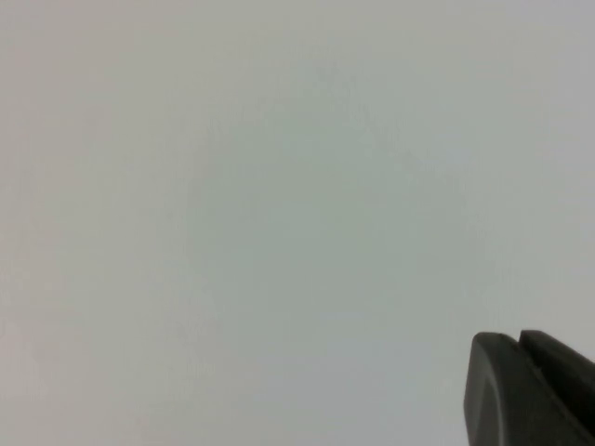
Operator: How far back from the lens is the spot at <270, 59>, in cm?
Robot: 38.5 cm
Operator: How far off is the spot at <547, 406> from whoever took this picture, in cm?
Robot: 8.2 cm
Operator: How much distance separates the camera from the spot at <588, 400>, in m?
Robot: 0.085 m
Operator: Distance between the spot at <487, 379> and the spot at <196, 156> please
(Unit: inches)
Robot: 12.6 in
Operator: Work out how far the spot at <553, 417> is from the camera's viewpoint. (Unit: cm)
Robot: 7.9 cm
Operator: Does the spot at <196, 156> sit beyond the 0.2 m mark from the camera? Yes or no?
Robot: Yes
